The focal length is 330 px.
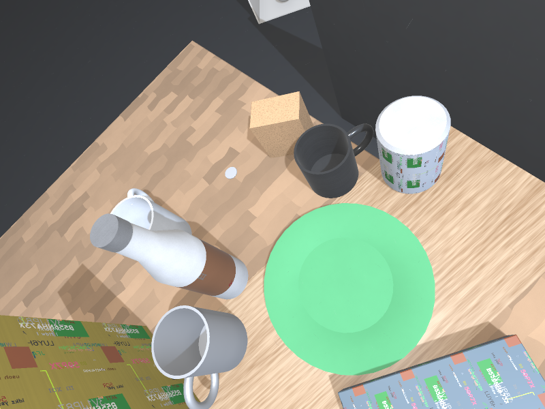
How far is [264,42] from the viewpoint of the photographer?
165.9 cm

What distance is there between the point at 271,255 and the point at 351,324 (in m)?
0.133

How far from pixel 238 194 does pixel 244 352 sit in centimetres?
23.0

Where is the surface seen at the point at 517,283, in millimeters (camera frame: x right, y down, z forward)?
(264, 85, 359)

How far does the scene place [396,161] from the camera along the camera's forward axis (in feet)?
1.197

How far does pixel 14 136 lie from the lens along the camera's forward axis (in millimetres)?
2155

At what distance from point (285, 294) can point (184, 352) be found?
145 millimetres

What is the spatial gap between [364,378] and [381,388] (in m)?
0.042

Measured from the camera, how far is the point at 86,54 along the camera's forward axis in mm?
2222

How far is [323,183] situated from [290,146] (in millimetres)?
102

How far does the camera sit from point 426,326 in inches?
14.19

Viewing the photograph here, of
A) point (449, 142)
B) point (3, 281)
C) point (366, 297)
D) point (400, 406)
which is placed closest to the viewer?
point (400, 406)

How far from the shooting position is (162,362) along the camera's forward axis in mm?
372

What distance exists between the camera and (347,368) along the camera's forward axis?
373 millimetres

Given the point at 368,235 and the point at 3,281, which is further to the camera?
the point at 3,281

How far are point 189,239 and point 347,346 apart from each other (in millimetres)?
219

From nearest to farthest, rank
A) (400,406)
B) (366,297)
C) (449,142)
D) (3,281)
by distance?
(400,406) < (366,297) < (449,142) < (3,281)

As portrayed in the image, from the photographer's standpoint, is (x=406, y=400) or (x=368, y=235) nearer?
(x=406, y=400)

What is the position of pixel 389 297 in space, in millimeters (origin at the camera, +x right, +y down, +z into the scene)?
(138, 110, 394)

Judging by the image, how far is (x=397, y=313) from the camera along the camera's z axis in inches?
14.99

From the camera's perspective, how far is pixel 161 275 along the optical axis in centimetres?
33.8

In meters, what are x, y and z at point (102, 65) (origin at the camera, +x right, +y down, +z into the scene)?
(-1.074, -0.876, 2.102)
